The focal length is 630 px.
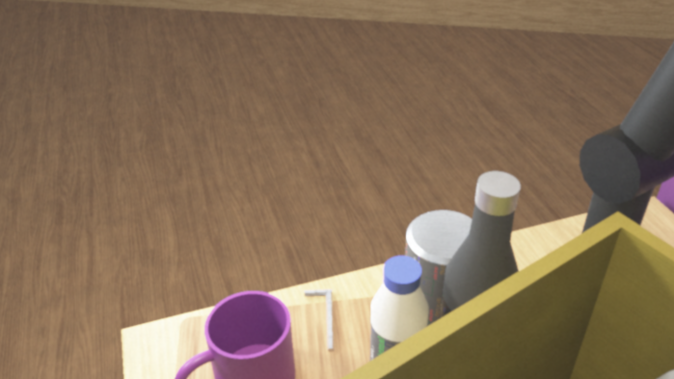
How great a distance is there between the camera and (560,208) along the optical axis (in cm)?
185.3

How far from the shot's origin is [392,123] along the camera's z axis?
2.232 m

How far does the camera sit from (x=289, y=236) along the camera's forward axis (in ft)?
5.847

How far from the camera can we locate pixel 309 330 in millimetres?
637

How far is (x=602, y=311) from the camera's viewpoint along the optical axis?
1.532 ft

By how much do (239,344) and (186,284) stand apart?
3.546ft

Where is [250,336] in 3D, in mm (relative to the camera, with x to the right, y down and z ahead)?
(-82, 139, 611)

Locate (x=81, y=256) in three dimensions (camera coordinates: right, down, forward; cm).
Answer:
(-68.3, 17.8, 174.0)

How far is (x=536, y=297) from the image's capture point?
0.399m

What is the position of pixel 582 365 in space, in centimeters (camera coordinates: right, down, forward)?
(20.1, 14.4, 50.8)

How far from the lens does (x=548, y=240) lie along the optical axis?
2.399 ft

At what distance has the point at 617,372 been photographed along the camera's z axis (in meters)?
0.477

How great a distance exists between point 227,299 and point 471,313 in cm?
27.1

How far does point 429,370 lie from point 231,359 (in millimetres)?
213

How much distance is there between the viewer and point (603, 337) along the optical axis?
476 mm

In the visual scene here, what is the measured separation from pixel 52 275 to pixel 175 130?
2.304 ft
